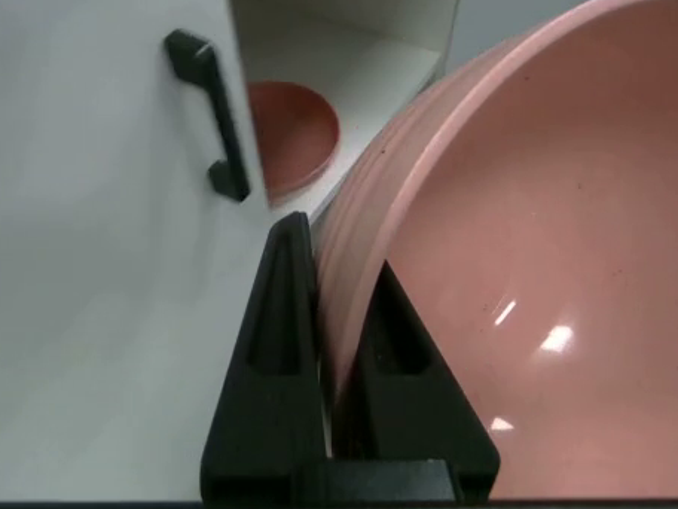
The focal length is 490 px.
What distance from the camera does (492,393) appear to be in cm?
17.0

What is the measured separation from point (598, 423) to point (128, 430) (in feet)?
0.861

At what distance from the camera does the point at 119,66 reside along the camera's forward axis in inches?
7.20

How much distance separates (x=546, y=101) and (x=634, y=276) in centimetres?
7.2

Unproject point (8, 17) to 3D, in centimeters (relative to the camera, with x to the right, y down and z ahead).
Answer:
(-10.0, -7.2, 13.8)

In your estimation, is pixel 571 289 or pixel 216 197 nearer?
pixel 571 289

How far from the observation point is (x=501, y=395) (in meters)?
0.171

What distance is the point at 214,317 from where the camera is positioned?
34.2cm

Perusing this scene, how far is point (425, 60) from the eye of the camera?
62.1cm

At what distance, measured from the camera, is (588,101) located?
0.139m

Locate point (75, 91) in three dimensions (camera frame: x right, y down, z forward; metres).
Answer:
(-0.096, -0.060, 0.169)

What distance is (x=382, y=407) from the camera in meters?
0.072

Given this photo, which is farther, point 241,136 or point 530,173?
point 241,136

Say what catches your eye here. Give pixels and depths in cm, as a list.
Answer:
- bowl (555, 270): 17.2 cm

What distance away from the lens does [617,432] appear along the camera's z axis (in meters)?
0.168

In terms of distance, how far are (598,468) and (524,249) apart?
74mm

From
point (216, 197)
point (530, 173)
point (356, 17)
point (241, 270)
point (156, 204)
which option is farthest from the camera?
point (356, 17)

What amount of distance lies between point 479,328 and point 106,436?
0.234 meters
